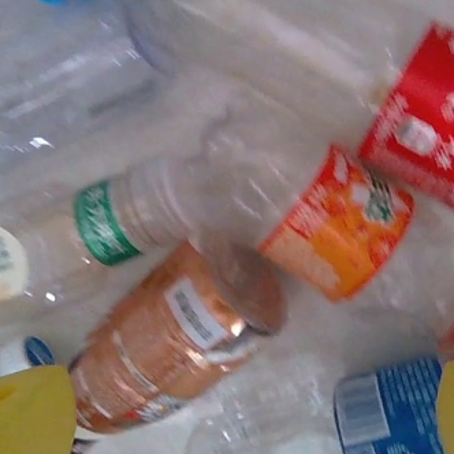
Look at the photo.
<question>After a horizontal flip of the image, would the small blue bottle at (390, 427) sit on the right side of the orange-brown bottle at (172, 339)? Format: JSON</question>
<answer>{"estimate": "no"}</answer>
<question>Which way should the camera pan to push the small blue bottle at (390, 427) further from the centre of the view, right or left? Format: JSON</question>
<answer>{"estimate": "left"}</answer>
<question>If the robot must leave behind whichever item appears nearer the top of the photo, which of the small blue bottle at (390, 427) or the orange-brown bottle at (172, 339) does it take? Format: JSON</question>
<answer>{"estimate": "the small blue bottle"}</answer>
